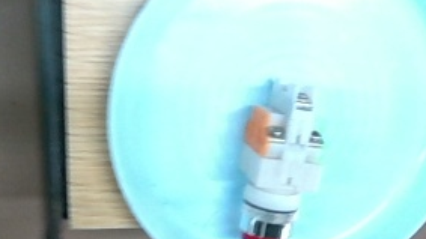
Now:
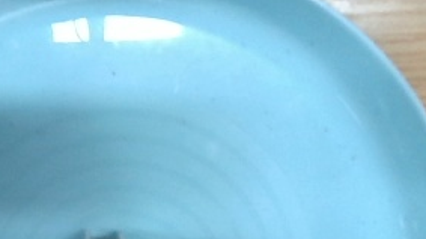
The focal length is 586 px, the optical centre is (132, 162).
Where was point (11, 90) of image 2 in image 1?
out of view
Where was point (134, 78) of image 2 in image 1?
out of view
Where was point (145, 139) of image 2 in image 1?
[309, 28]
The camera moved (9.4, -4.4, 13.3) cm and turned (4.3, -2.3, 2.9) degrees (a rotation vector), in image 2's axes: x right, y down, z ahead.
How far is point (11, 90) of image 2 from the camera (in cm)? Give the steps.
Same point in image 1: out of view, so can't triangulate
Depth ≈ 15.4 cm
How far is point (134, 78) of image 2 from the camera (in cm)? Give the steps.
Same point in image 1: out of view, so can't triangulate
Depth ≈ 15.6 cm
